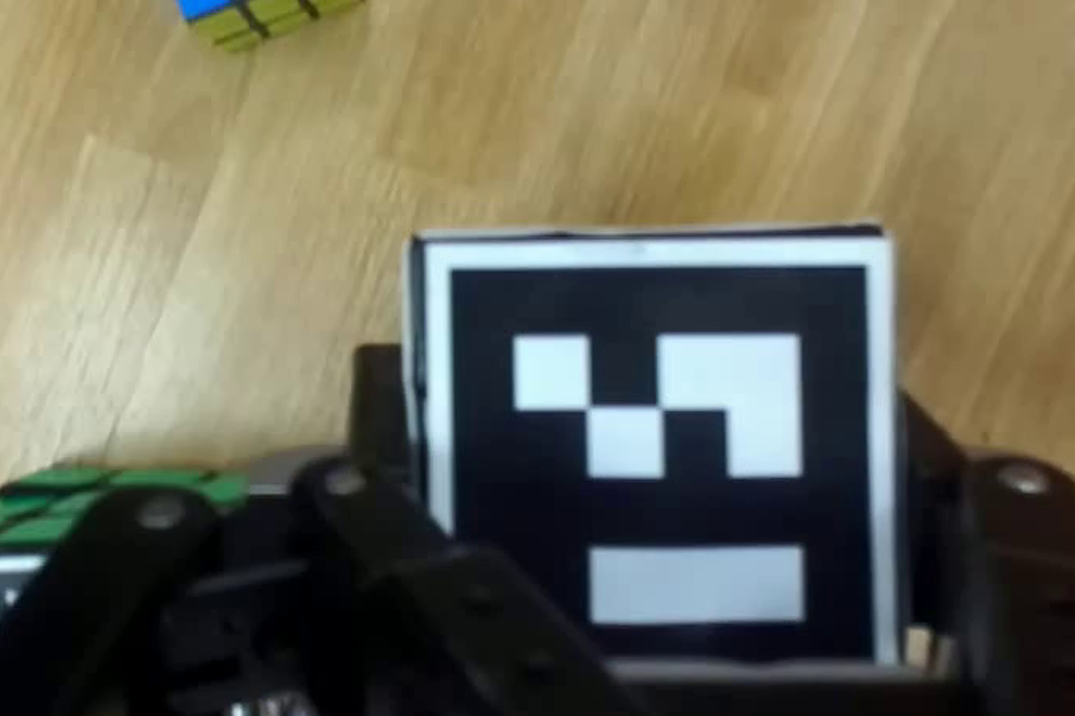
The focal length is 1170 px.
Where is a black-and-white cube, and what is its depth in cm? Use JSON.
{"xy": [651, 372], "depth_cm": 12.7}
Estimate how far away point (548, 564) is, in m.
0.12
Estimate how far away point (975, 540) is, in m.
0.11
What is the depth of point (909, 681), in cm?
9.7
